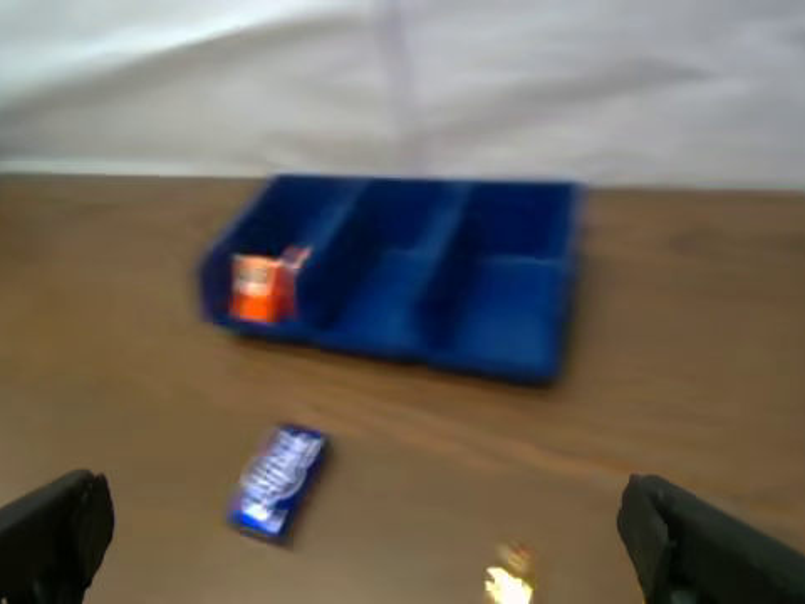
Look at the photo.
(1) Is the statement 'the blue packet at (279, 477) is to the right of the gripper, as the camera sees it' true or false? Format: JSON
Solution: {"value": "false"}
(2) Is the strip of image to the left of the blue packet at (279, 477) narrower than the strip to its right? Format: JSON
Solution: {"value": "yes"}
